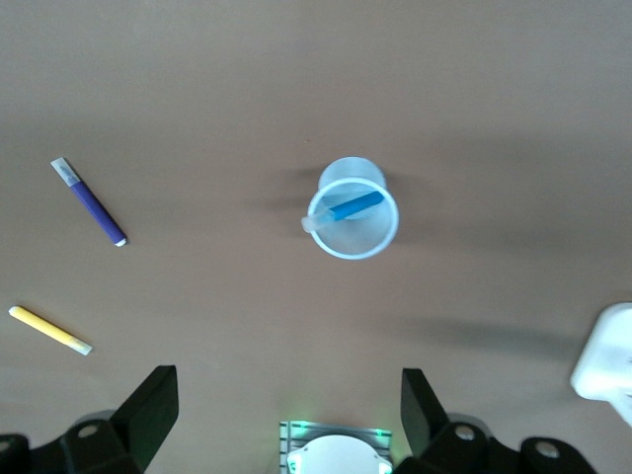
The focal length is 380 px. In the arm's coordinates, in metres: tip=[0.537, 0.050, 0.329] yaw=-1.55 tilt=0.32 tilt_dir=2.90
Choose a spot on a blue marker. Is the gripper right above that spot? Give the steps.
Blue marker: at (312, 222)
Spot straight below the gripper: (325, 197)
Offset right in the picture ~ -0.014 m
Offset up in the picture ~ -0.025 m
Picture right, in the arm's axes = (cos(yaw), sin(yaw)) = (cos(-1.55), sin(-1.55)) = (0.021, -1.000)
Picture up, in the arm's axes = (-sin(yaw), cos(yaw)) = (1.000, 0.021)
Move = offset right * picture right + offset up * picture up = -0.014 * (0.021, -1.000) + (-0.025) * (1.000, 0.021) = (-0.025, 0.013) m
Target = tip + move = (0.537, 0.050) + (-0.025, 0.013) = (0.512, 0.063) m
Distance to move = sqrt((-0.025)**2 + 0.013**2) = 0.028 m
Lined up (within 0.02 m)? 0.028 >= 0.02, so no
